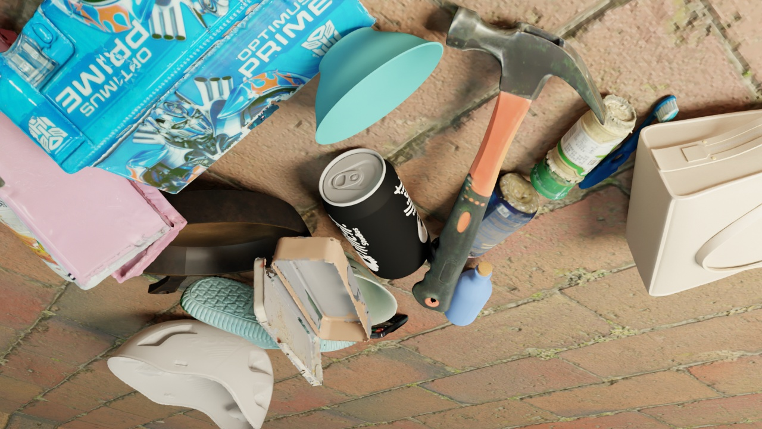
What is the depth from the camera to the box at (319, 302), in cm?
63.8
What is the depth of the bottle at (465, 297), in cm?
72.3
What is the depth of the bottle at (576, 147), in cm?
49.0
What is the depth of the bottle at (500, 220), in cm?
59.6
